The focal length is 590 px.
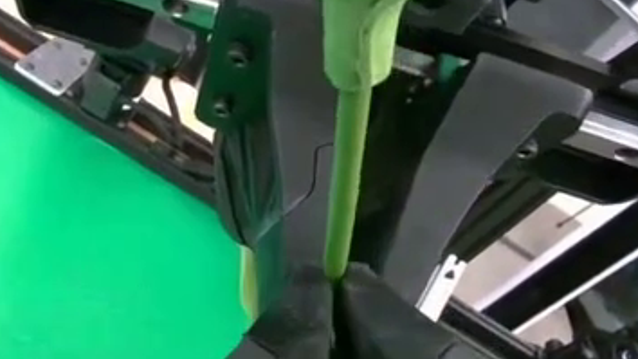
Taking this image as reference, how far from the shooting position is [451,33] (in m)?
0.139

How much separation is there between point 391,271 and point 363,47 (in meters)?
0.052

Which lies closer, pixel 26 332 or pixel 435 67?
pixel 435 67

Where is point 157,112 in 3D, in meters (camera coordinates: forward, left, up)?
(0.604, 0.171, 0.070)

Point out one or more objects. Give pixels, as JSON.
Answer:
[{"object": "green stem", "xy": [348, 166]}]

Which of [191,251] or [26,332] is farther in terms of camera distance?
[191,251]

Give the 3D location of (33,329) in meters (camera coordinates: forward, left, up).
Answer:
(0.393, 0.203, -0.106)

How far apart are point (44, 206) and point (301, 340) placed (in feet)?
1.492

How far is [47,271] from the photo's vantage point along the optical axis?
0.429m

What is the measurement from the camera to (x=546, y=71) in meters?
0.144

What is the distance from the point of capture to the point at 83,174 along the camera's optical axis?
0.517 meters

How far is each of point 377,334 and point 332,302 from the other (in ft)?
0.048

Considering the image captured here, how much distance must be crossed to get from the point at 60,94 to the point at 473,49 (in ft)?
1.609

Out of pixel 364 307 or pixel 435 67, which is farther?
pixel 435 67

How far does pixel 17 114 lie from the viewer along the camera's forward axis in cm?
51.4

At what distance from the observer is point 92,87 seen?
1.777 feet

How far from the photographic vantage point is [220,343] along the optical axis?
492 millimetres

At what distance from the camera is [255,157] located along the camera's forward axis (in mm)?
146
